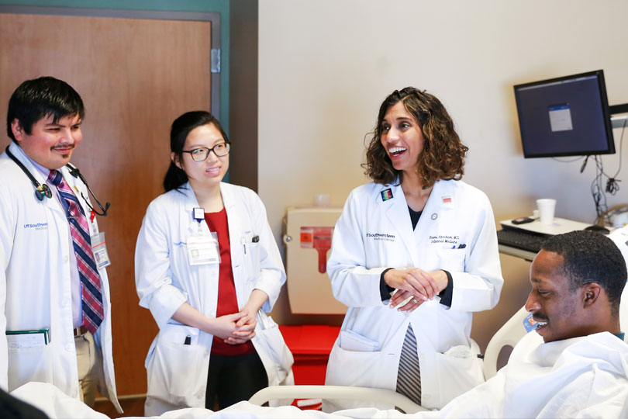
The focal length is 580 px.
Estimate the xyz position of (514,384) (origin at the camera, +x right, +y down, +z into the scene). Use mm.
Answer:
(472, 412, 1356)

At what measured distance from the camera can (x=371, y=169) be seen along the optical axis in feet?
6.63

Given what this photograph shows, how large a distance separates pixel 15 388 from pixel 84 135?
5.58ft

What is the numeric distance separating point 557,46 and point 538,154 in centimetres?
62

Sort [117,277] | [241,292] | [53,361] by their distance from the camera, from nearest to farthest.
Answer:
1. [53,361]
2. [241,292]
3. [117,277]

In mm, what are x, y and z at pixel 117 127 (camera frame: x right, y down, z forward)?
(-1048, -436, 3070)

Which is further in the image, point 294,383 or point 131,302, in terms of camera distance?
point 131,302

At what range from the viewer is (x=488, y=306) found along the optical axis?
1838 mm

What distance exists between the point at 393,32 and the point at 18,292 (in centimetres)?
211

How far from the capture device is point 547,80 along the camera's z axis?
2.69m

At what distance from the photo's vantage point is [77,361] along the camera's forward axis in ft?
6.16

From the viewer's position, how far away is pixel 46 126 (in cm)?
175

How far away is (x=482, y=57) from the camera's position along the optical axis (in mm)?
2975

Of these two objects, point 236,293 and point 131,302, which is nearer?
point 236,293

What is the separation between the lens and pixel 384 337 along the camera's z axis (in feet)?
6.06

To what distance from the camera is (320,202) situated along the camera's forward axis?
2902 mm

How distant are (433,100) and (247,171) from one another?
1432 mm

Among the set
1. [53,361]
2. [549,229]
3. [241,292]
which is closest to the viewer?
[53,361]

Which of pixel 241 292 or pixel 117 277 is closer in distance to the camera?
pixel 241 292

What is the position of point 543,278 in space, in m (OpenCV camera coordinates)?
(0.57, 0.17, 1.43)

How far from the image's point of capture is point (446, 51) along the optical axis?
2.95 m

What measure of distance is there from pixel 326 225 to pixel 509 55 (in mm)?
1310

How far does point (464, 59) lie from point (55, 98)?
6.64 feet
